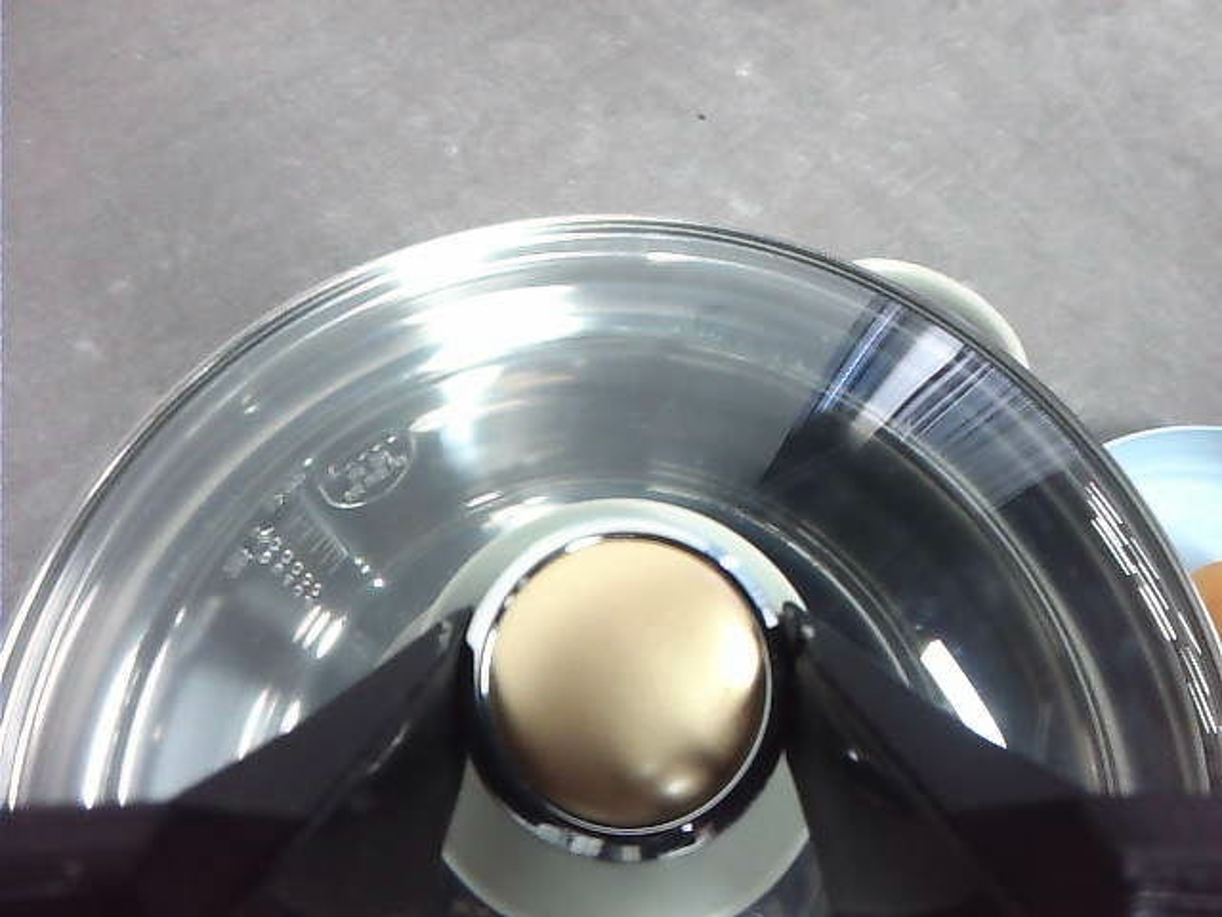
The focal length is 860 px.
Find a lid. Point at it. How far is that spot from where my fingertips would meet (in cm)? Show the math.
Where the fingertips would meet: pixel (624, 634), depth: about 13.3 cm
Lid: pixel (485, 386), depth: about 18.3 cm
Forward = object depth - fingertip depth = 18.3 - 13.3 = 5.0 cm
Right of the fingertips: about -2.9 cm
Down from the fingertips: about -4.2 cm
Straight-line distance = sqrt(forward^2 + right^2 + down^2) = sqrt(5.0^2 + (-2.9)^2 + (-4.2)^2) = 7.1 cm
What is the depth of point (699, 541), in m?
0.116
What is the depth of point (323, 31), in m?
0.446
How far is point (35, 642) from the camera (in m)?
0.146
